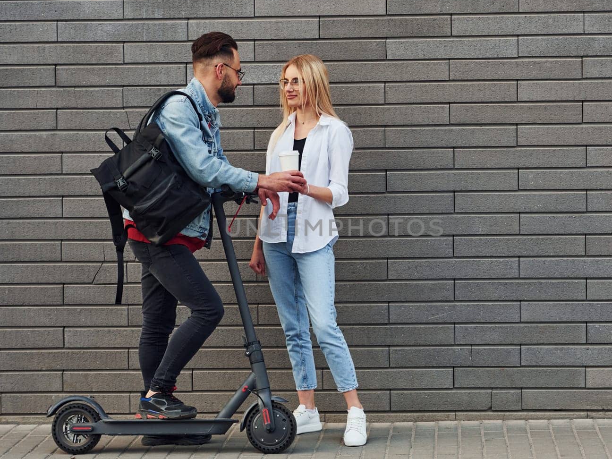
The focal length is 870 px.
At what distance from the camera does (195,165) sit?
14.4ft

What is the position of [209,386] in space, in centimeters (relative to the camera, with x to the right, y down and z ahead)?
(-58, 95, 529)

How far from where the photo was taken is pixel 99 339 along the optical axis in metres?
5.32

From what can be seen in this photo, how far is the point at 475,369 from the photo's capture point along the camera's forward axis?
516 centimetres

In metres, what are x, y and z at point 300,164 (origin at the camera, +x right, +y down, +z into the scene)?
(-0.03, -0.35, 4.77)

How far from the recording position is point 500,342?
5.14 meters

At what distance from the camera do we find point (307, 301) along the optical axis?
475cm

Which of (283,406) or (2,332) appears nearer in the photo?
(283,406)

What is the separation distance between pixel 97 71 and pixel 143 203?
131cm

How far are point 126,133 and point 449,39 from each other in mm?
2014

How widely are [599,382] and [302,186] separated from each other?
2.16 meters

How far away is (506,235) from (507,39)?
115 centimetres

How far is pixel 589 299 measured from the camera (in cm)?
509

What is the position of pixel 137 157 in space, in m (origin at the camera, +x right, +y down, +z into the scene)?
(-0.84, -0.36, 4.37)

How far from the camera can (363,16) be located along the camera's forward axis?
5143 mm

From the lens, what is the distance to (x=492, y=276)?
513 centimetres

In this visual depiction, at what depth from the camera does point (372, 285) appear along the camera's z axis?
205 inches

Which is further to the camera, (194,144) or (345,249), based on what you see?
(345,249)

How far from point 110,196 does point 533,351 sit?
2.58 meters

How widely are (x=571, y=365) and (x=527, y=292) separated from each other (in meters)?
0.50
